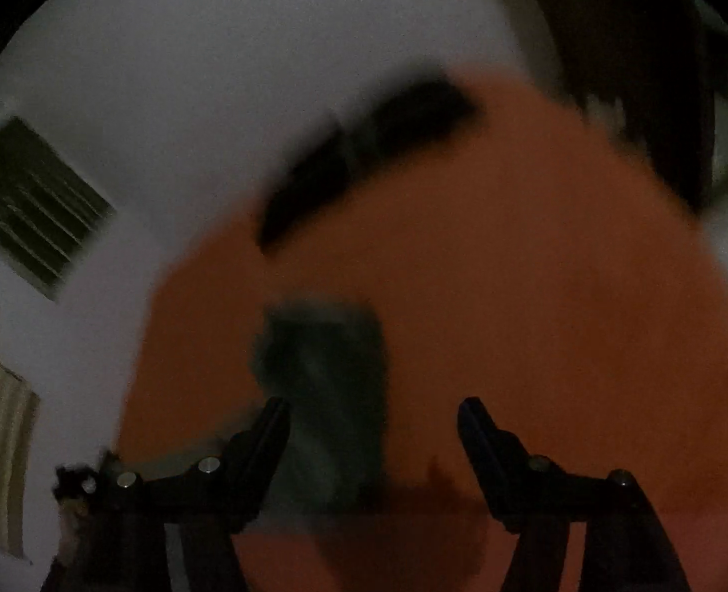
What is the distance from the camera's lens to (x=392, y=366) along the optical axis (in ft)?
0.826

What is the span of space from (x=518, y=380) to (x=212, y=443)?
1.146 ft

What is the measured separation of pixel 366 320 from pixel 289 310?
0.128 meters

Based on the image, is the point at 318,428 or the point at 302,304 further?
the point at 302,304

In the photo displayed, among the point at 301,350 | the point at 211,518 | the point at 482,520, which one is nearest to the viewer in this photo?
the point at 211,518

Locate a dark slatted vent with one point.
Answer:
(35, 202)

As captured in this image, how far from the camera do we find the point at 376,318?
295 mm

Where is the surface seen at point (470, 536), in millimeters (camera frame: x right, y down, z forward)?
(70, 160, 150)

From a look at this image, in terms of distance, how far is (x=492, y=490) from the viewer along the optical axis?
68mm

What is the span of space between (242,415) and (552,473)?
1.088 ft

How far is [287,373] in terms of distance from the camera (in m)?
0.318

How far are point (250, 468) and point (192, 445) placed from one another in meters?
0.371

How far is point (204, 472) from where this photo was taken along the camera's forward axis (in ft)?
0.223

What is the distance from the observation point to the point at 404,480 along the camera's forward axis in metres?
0.187

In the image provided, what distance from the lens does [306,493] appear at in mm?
222

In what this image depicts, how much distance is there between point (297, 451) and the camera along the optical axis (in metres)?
0.251

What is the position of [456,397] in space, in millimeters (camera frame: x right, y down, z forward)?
(65, 72, 203)

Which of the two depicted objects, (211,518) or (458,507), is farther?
(458,507)
